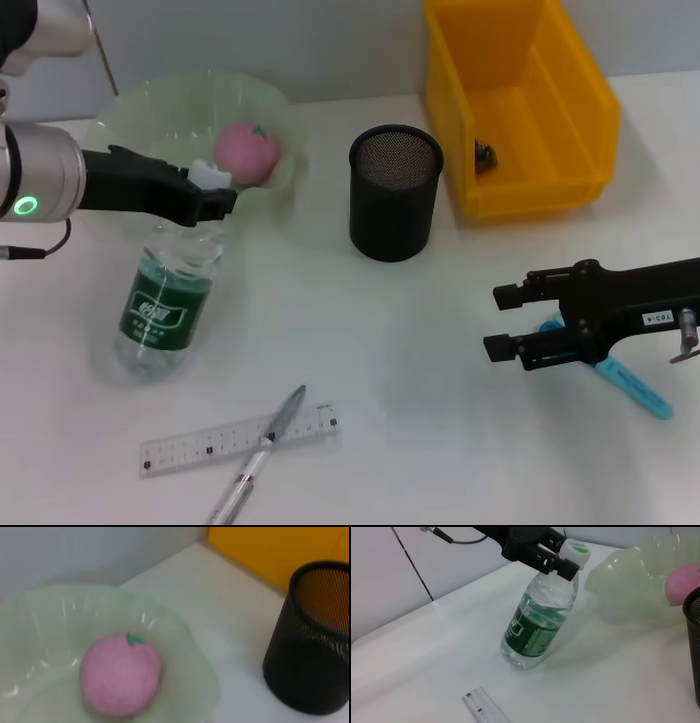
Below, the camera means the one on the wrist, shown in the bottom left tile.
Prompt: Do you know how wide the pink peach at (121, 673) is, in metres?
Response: 0.06 m.

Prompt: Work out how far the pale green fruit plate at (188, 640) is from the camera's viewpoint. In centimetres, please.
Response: 33 cm.

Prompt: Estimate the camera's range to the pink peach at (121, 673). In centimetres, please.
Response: 30 cm.

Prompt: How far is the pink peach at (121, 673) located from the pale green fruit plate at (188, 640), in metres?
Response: 0.06 m.

